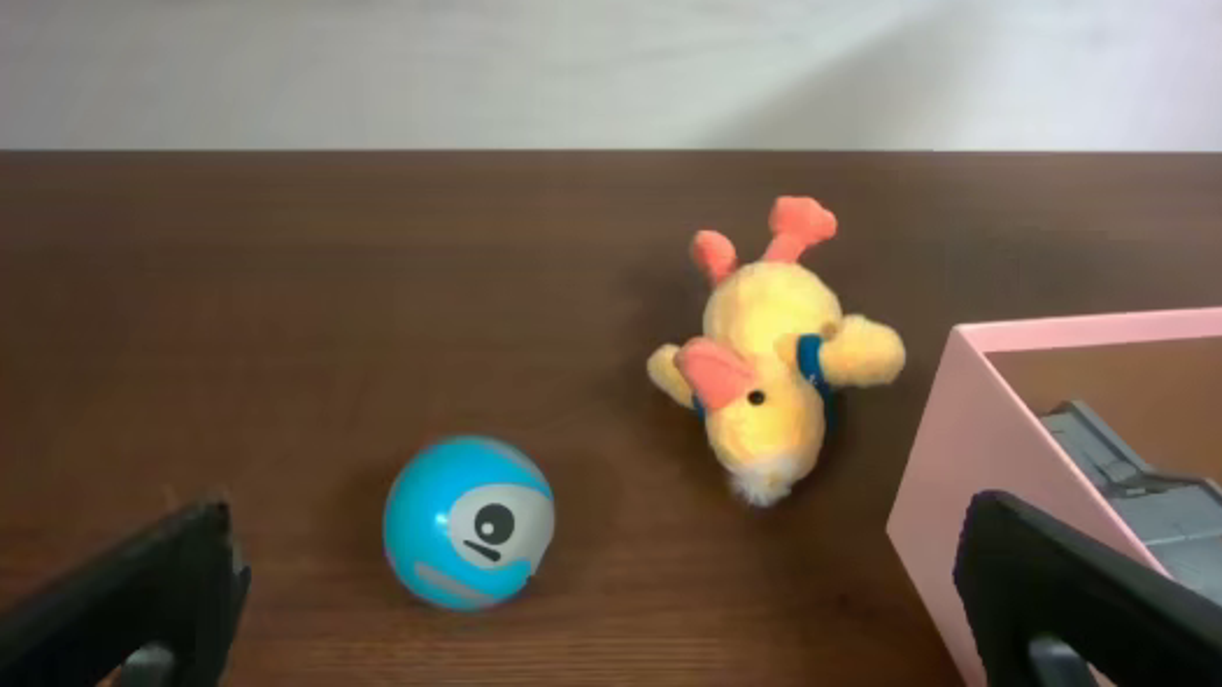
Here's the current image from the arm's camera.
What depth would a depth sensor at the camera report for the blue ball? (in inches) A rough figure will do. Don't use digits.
Nine inches
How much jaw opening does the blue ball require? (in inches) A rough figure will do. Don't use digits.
Two inches
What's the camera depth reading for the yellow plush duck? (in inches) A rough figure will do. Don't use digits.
Thirteen inches
